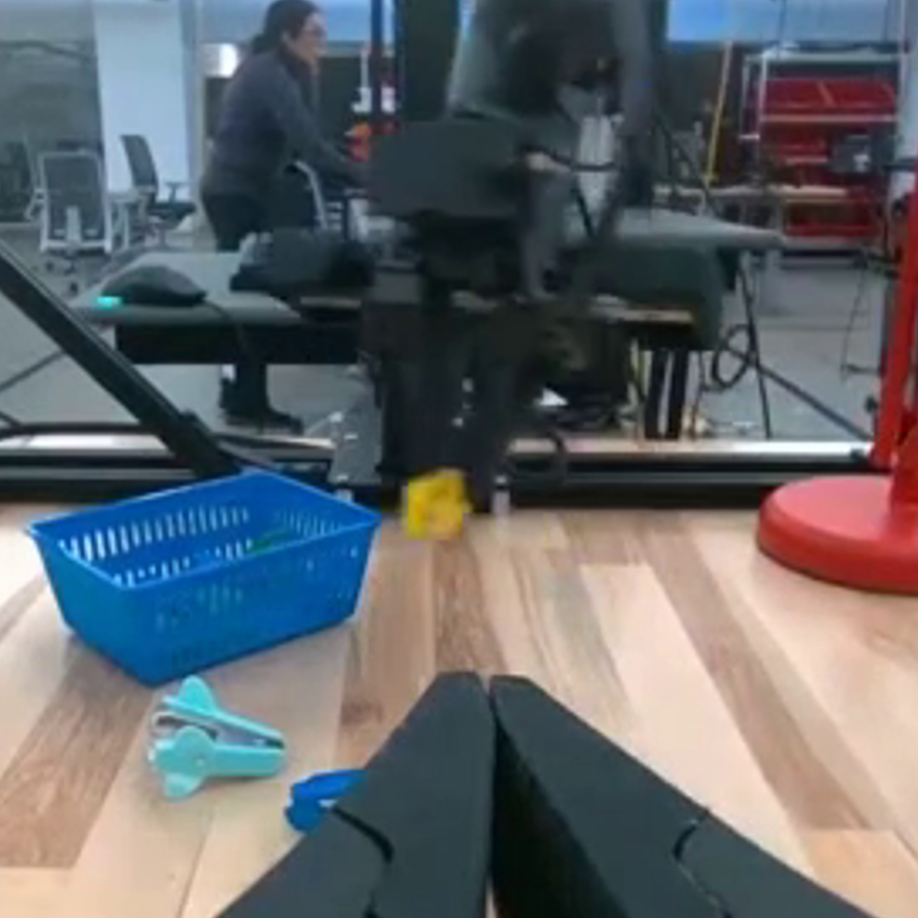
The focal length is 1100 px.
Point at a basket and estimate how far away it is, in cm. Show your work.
Position in the image: (204, 572)
Endpoints: (63, 611), (369, 538)
Apparent size = sqrt((369 - 63)**2 + (611 - 538)**2) = 315 px
Physical size ~ 15.4 cm
Distance from the camera = focal length * physical size / apparent size = 1100 * 15.4 / 315 = 53.8 cm
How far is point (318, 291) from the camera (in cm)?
47.3
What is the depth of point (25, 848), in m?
0.396
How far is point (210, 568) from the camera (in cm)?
50.1
